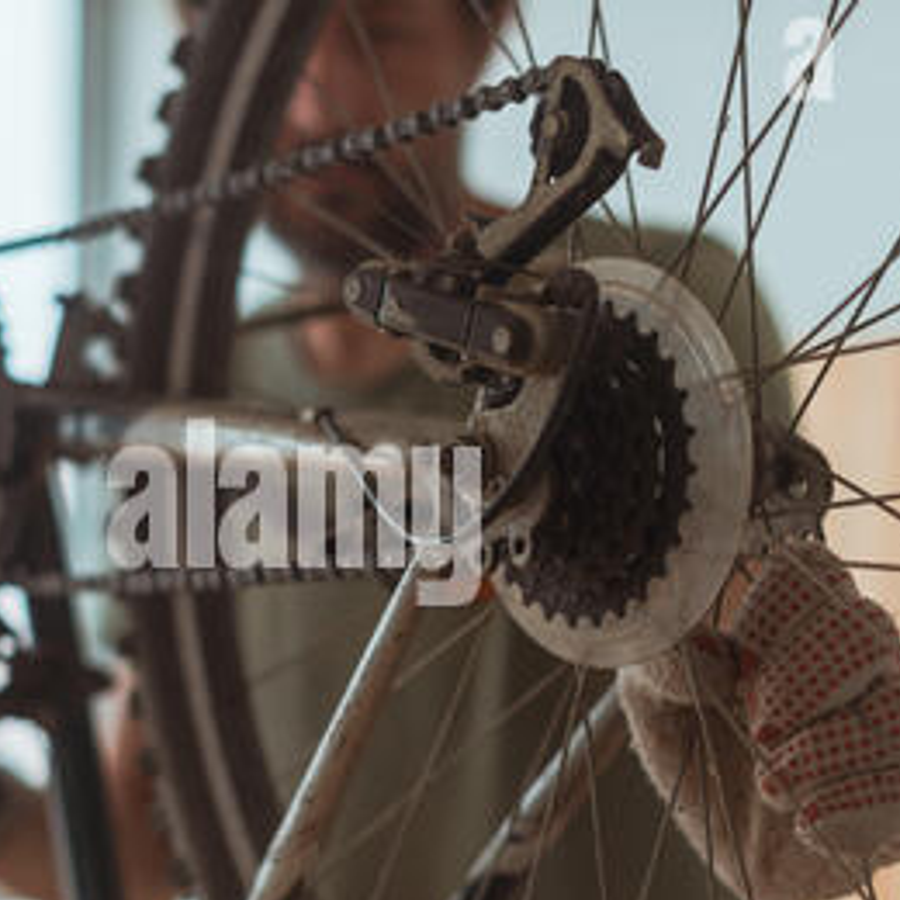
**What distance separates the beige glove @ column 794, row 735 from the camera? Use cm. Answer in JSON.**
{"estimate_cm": 115.0}

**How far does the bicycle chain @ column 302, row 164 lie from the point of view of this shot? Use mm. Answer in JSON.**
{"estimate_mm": 1326}

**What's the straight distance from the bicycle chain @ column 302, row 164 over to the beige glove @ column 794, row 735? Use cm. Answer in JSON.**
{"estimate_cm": 37.4}

